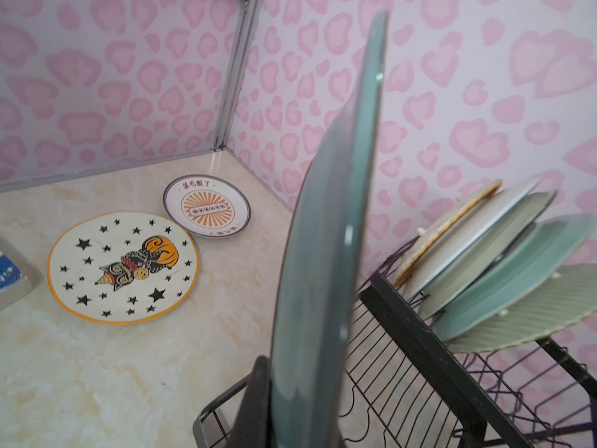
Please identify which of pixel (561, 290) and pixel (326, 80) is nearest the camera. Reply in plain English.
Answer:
Of pixel (561, 290) and pixel (326, 80), the one in front from the camera's view is pixel (561, 290).
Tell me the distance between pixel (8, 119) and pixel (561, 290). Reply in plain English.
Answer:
The estimated distance from pixel (561, 290) to pixel (8, 119) is 82.6 centimetres.
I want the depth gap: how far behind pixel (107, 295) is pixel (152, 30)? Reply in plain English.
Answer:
Pixel (152, 30) sits deeper in the scene than pixel (107, 295), by 14.4 centimetres.
